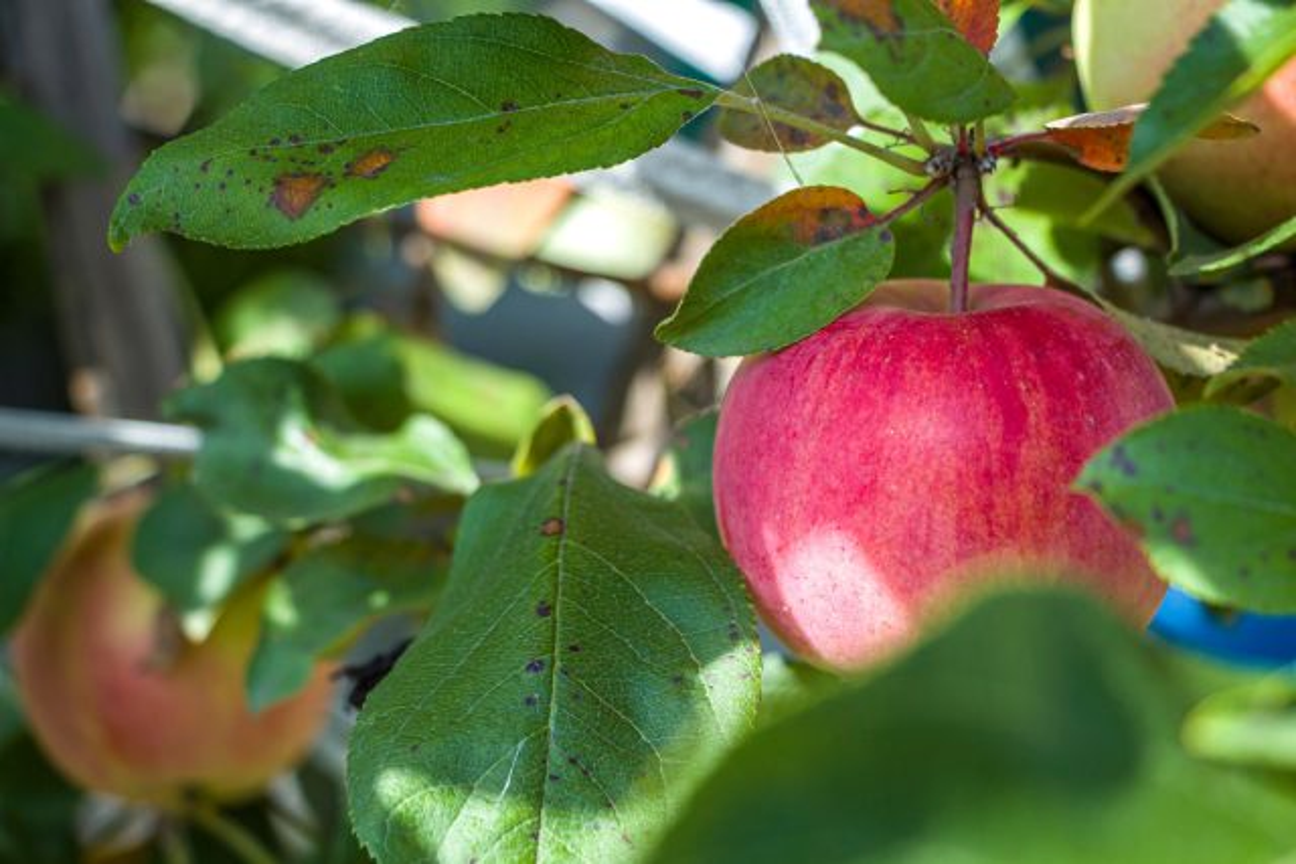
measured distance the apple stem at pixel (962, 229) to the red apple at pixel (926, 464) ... 3.9 cm
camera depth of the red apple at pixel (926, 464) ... 35.5 cm
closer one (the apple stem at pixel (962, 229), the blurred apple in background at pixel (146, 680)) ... The apple stem
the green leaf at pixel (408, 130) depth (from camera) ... 36.9 cm
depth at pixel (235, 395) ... 53.2 cm
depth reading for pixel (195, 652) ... 65.0 cm
